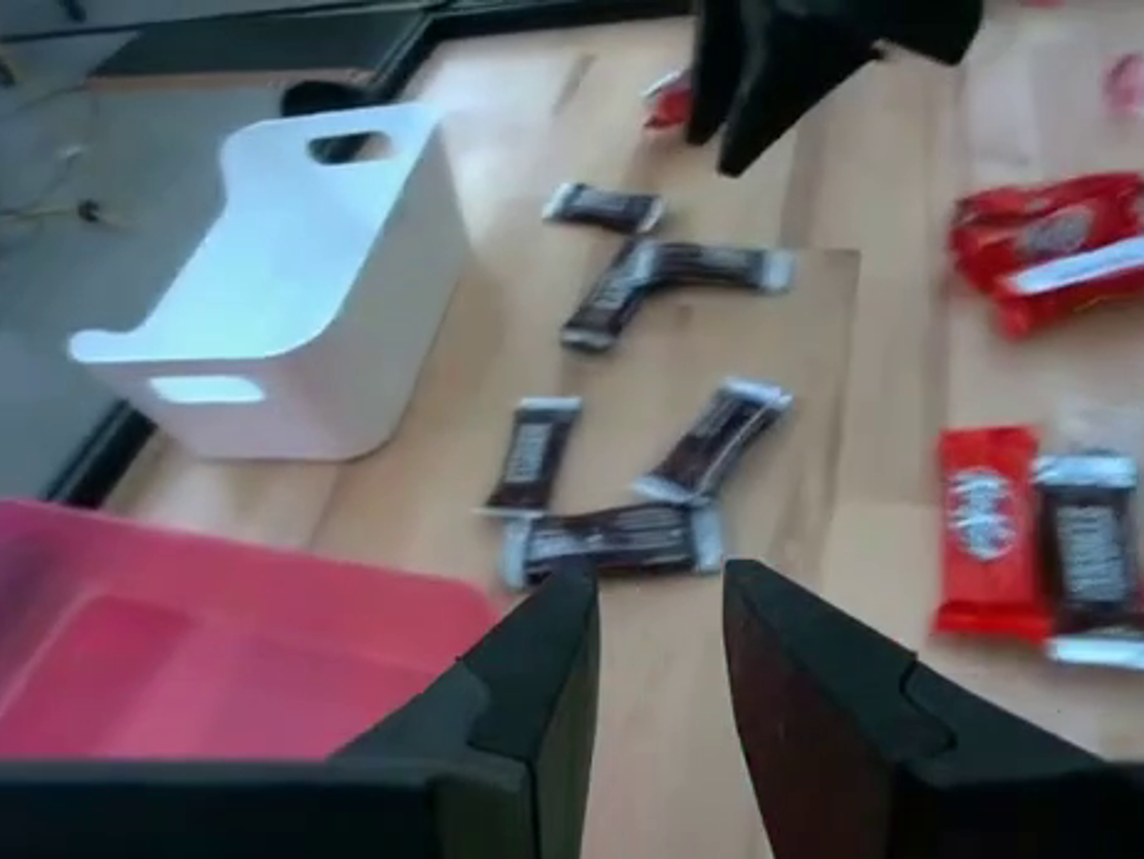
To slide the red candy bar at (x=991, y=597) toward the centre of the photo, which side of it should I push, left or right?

right

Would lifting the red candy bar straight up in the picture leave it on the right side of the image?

yes

